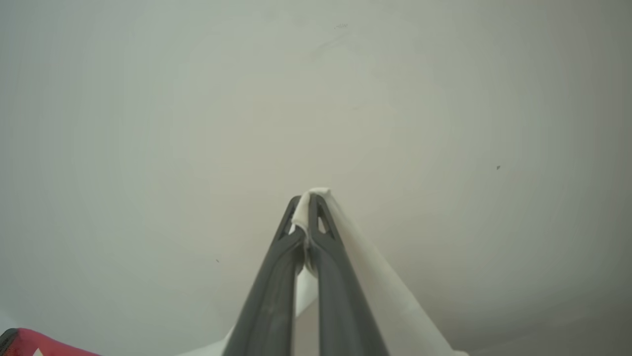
**In this picture, how far from the camera is the spot at (427, 137)?
Options: 15 in | 9 in**
15 in

**Tell me the distance from the viewpoint to the spot at (554, 128).
Options: 13 in | 53 in | 7 in | 27 in**
13 in

**Please report the distance between the lens and the spot at (549, 84).
Options: 26 in | 13 in**
13 in

